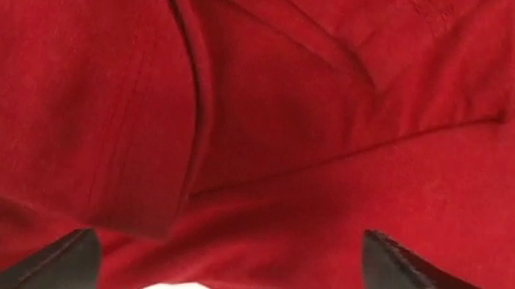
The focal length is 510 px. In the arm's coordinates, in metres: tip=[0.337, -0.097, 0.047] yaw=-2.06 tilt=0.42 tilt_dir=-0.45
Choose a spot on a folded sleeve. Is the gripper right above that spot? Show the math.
Folded sleeve: pixel (352, 60)
Where the gripper would land: (231, 205)
Gap right in the picture ~ 0.035 m
Gap up in the picture ~ 0.048 m
Picture right, in the arm's axes = (cos(yaw), sin(yaw)) = (cos(-2.06), sin(-2.06)) = (-0.470, -0.883)
Picture up, in the arm's axes = (-sin(yaw), cos(yaw)) = (0.883, -0.470)
Move = gap right * picture right + gap up * picture up = 0.035 * (-0.470, -0.883) + 0.048 * (0.883, -0.470) = (0.026, -0.053) m
New position = tip + move = (0.337, -0.097) + (0.026, -0.053) = (0.363, -0.150) m
Length of the move = sqrt(0.026**2 + (-0.053)**2) = 0.059 m
Lined up (within 0.02 m)? 0.059 >= 0.02, so no
